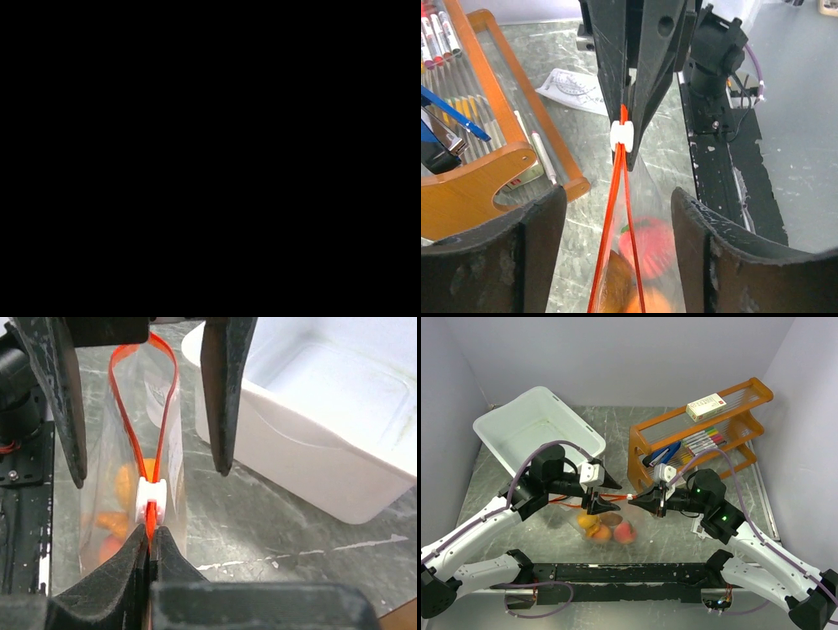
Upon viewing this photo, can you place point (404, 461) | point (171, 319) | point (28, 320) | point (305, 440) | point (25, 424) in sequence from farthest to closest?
point (25, 424) > point (305, 440) > point (404, 461) > point (171, 319) > point (28, 320)

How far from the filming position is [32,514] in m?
0.423

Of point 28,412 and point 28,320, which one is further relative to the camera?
point 28,412

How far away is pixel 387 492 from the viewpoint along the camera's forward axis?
0.396 meters

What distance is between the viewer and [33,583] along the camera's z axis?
373mm

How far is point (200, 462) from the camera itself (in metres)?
0.506

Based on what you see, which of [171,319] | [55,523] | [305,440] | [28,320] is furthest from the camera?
[55,523]

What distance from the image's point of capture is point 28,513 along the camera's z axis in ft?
1.388

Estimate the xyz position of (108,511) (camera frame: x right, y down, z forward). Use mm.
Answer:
(-122, 46, 433)

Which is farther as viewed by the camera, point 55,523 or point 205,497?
point 205,497

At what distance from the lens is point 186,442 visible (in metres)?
0.527

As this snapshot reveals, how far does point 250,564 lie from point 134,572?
34.9cm

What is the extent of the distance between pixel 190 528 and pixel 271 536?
99 mm

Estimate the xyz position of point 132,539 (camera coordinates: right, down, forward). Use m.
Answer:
(-0.026, 0.022, 0.121)

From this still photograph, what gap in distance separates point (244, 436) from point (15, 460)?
0.298 meters

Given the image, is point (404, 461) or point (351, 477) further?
point (351, 477)

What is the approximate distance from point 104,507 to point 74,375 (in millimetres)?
314

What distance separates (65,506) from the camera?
1.436 ft

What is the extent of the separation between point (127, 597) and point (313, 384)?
618 mm

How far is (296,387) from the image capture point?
0.626 metres

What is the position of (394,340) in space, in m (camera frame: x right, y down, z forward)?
(0.313, -0.225, 0.664)

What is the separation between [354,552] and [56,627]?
0.465m

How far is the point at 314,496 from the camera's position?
18.02 inches
